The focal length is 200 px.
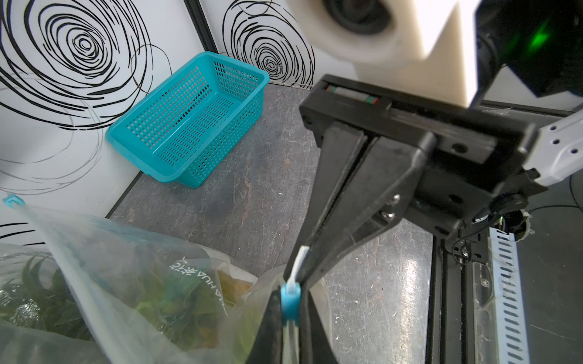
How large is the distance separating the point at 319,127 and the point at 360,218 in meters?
0.058

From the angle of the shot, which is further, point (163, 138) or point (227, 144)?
point (163, 138)

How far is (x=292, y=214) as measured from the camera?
0.450m

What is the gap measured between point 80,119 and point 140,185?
0.174 m

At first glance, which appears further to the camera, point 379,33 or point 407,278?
point 407,278

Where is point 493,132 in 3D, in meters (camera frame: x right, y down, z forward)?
(0.081, -0.019, 0.081)

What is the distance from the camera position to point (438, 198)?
11.0 centimetres

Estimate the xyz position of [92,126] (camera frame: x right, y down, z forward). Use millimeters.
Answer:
(-446, -121, 459)

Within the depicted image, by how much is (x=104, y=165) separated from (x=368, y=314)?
2.169 ft

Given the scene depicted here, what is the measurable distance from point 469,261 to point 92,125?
0.818 m

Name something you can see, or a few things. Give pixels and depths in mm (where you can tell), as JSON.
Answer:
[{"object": "pineapple", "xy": [176, 302]}, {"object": "blue zip slider", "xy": [290, 304], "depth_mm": 86}, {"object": "teal basket", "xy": [189, 123], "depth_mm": 614}]

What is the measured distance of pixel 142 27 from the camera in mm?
501

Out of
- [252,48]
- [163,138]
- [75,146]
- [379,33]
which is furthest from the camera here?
[252,48]

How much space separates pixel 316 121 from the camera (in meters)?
0.120

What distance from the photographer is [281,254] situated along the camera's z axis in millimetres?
414

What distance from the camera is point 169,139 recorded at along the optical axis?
0.590m

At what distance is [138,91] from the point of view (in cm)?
53.2

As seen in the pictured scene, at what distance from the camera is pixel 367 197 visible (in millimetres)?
89
